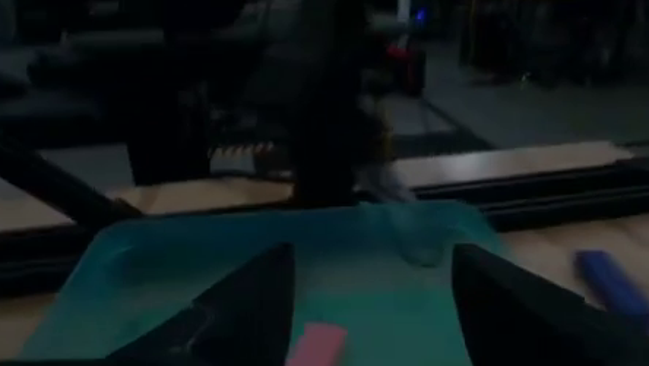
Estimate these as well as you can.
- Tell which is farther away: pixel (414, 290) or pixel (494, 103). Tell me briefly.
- Of pixel (414, 290) and pixel (494, 103), the more remote from the camera is pixel (494, 103).
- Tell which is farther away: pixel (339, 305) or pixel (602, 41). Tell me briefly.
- Of pixel (339, 305) and pixel (602, 41), the more remote from the camera is pixel (602, 41).
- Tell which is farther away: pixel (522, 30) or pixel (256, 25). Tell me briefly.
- Of pixel (522, 30) and pixel (256, 25), the more remote from the camera is pixel (522, 30).
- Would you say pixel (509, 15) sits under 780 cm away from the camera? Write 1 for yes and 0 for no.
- 1
